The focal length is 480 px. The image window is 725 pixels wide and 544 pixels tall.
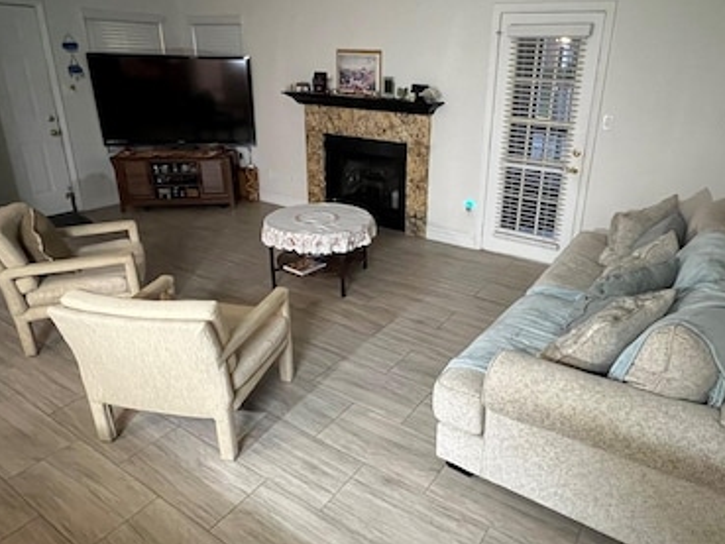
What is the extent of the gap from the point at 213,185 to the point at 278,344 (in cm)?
365

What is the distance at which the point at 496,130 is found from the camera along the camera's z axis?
12.9 feet

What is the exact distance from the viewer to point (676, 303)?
167cm

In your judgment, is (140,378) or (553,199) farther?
(553,199)

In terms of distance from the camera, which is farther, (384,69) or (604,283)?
(384,69)

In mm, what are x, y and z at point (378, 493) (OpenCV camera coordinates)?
(86, 891, 1989)

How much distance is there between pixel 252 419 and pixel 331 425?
1.27 feet

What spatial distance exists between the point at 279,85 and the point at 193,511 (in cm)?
446

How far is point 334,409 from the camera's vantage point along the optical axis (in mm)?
2468

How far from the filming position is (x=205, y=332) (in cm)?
181

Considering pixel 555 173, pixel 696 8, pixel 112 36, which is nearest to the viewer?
pixel 696 8

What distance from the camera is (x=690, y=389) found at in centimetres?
140

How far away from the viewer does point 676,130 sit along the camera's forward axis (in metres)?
3.14

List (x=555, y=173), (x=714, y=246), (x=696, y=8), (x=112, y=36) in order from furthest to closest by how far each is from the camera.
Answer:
(x=112, y=36)
(x=555, y=173)
(x=696, y=8)
(x=714, y=246)

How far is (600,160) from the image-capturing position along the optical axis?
11.5 feet

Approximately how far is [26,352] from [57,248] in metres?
0.64

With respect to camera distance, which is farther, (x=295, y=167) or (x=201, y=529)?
(x=295, y=167)

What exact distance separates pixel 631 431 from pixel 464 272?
101 inches

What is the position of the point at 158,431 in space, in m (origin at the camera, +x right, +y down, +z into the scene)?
(-0.92, 0.73, 2.40)

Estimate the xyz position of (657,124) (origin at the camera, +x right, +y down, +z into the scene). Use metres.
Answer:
(2.18, -1.09, 3.20)

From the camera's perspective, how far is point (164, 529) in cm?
192

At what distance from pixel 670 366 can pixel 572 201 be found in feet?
8.72

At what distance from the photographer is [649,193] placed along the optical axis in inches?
133
